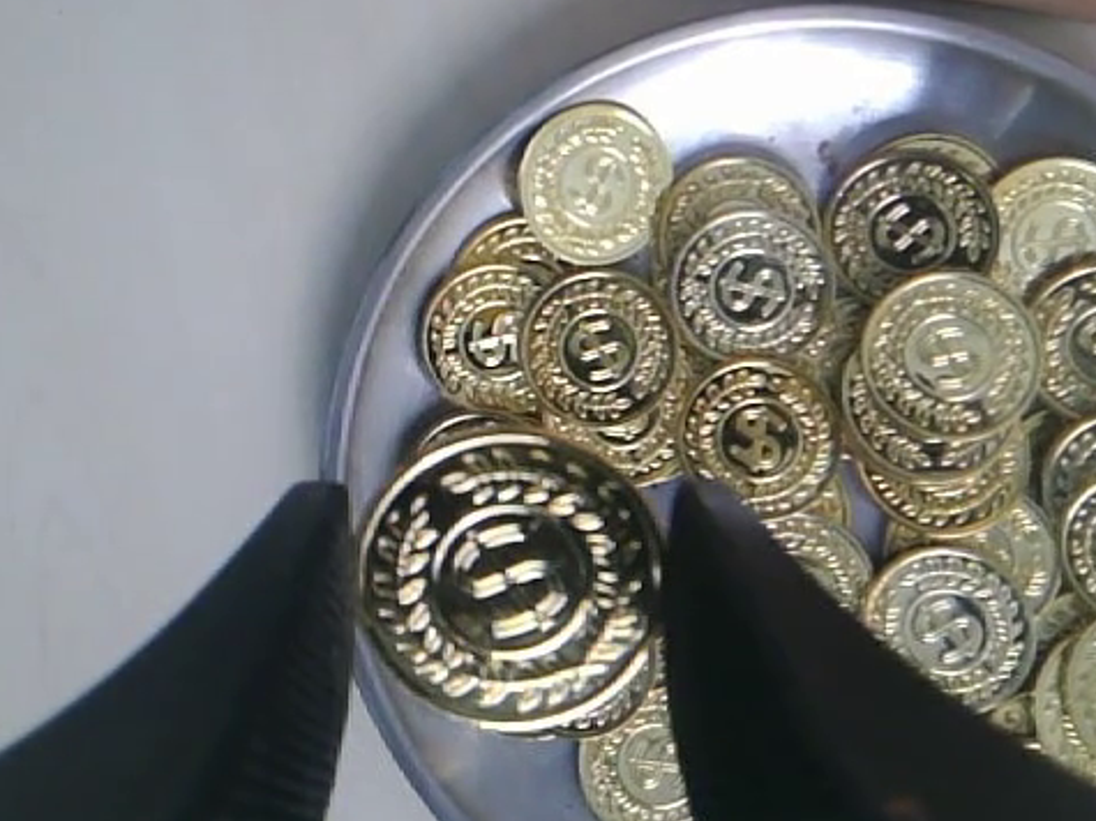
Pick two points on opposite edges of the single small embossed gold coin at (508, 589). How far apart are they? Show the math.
Actual span ≈ 3.4 cm
Opposite edges: (506, 730), (512, 433)
Apparent span = √((512 − 506)² + (730 − 433)²) = 297 px
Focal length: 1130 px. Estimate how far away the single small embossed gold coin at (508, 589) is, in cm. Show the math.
Distance from the camera = focal length × actual span / apparent span = 1130 × 3.4 / 297 = 12.9 cm
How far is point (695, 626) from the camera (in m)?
0.103
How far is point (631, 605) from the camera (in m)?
0.126
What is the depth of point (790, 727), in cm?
7.6
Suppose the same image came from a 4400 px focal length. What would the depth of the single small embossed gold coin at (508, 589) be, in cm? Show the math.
Distance from the camera = focal length × actual span / apparent span = 4400 × 3.4 / 297 = 50.4 cm
